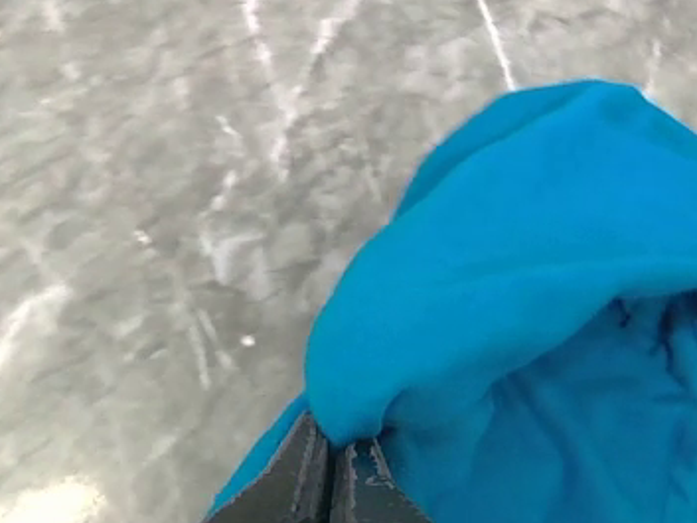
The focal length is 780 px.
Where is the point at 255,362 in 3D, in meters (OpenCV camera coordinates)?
(-0.034, 0.038, 0.285)

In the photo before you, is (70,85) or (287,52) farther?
(287,52)

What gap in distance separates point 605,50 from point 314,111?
14.5cm

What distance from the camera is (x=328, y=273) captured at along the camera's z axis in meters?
0.30

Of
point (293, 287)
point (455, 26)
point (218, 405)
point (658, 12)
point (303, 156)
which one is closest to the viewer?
point (218, 405)

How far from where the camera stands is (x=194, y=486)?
266 mm

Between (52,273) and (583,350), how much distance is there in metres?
0.20

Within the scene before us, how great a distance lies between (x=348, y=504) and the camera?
9.7 centimetres

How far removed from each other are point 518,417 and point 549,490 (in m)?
0.03

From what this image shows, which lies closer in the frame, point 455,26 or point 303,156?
point 303,156

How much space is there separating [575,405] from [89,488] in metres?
0.17

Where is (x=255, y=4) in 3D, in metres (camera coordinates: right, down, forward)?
(-0.039, -0.108, 0.339)

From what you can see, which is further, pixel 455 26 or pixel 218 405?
pixel 455 26

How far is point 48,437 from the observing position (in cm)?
26.3

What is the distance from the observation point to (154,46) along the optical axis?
0.32 m

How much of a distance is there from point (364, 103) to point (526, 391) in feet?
0.46

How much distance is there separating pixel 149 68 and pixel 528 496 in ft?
0.72

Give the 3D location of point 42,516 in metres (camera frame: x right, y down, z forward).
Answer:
(-0.103, 0.085, 0.254)

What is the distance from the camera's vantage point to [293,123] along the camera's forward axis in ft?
1.06

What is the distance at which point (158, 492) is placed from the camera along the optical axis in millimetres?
263

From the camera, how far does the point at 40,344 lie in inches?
10.77

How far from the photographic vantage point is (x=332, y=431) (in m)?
0.13

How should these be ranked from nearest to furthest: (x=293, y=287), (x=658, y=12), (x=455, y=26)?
(x=293, y=287), (x=455, y=26), (x=658, y=12)
